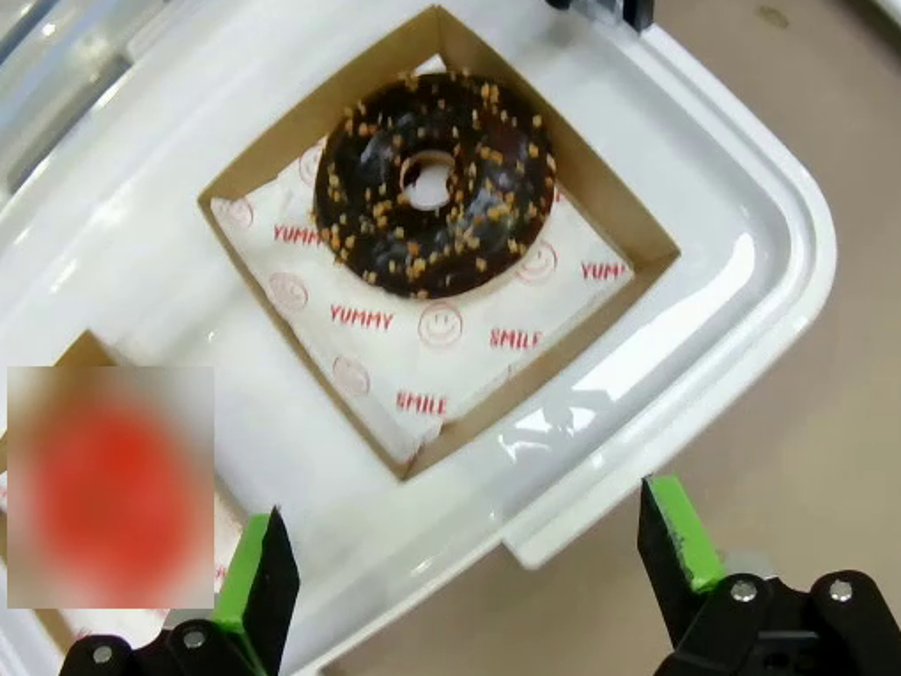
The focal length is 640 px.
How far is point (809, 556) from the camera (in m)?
0.224
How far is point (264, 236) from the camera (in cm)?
26.6
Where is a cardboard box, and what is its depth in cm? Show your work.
Position in the image: (432, 34)
Edges: (312, 92), (550, 377)
Size in pixels = sqrt((550 - 312)^2 + (377 - 92)^2) = 371 px
Actual size ≈ 14.6 cm
Depth = focal length * actual size / size in pixels = 640 * 14.6 / 371 = 25.2 cm
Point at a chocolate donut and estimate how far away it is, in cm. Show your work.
Position in the image: (468, 122)
Edges: (315, 185), (553, 185)
Size in pixels = 553 - 315 = 238 px
Actual size ≈ 8.9 cm
Depth = focal length * actual size / size in pixels = 640 * 8.9 / 238 = 23.9 cm
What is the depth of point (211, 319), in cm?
27.1
